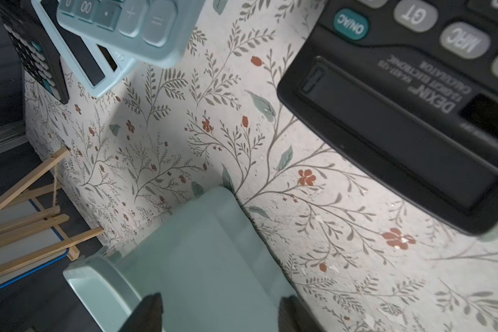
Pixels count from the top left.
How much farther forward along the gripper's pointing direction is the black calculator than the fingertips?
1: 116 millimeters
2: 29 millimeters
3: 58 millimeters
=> 3
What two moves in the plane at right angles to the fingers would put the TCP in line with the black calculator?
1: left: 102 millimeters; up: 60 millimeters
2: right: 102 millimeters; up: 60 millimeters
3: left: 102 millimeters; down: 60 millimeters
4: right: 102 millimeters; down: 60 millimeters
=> 2
